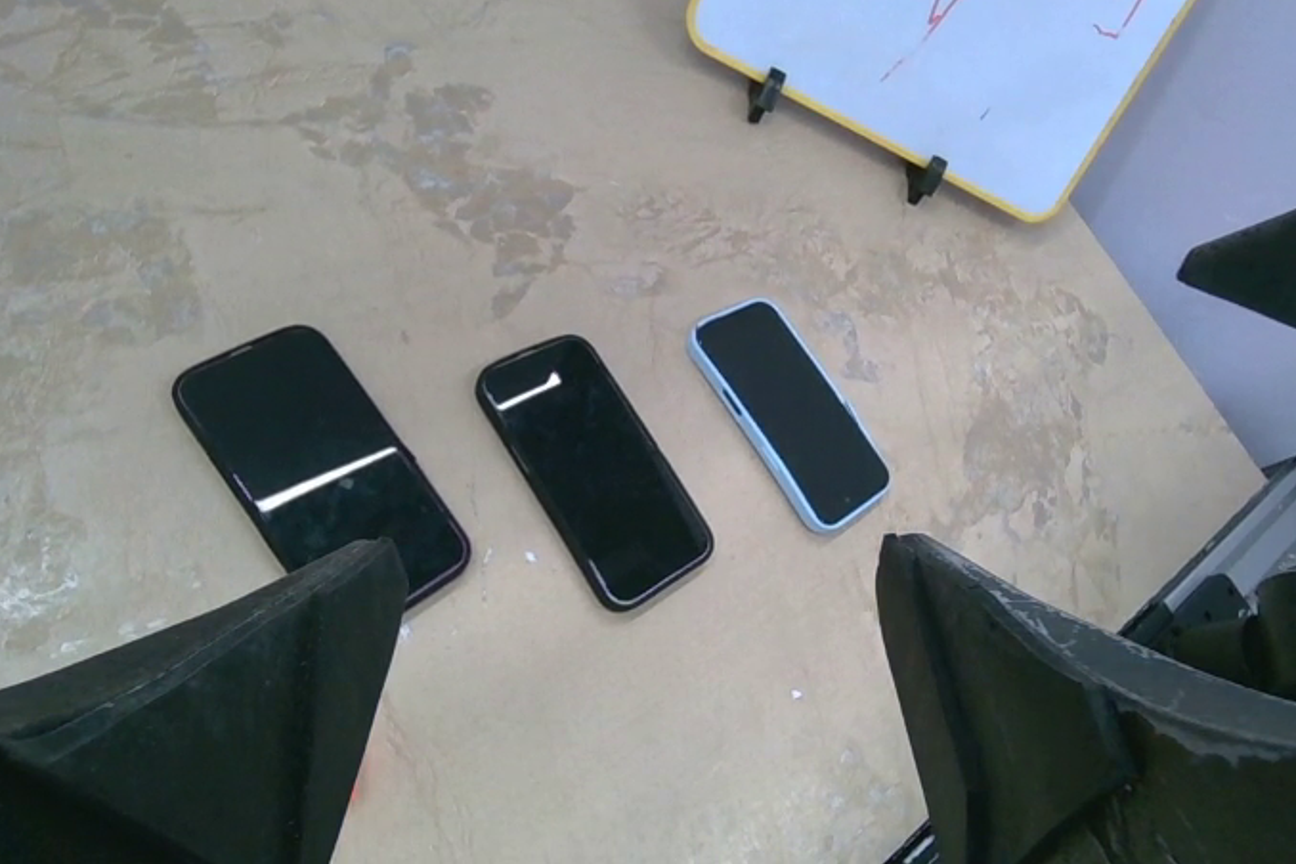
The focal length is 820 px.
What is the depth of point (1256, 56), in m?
0.643
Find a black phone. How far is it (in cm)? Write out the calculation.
Position in the image: (580, 444)
Edges: (524, 351), (667, 586)
Size in the image = √((667 − 524)² + (586 − 351)²) = 275 px
Actual size ≈ 15.0 cm
Distance from the camera = focal length × actual size / size in the image = 820 × 15.0 / 275 = 44.7 cm
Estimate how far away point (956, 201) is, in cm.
69.6
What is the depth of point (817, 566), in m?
0.490
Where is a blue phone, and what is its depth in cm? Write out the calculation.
Position in the image: (782, 398)
Edges: (723, 312), (859, 512)
Size in the image = √((859 − 723)² + (512 − 312)²) = 242 px
Actual size ≈ 15.2 cm
Distance from the camera = focal length × actual size / size in the image = 820 × 15.2 / 242 = 51.5 cm
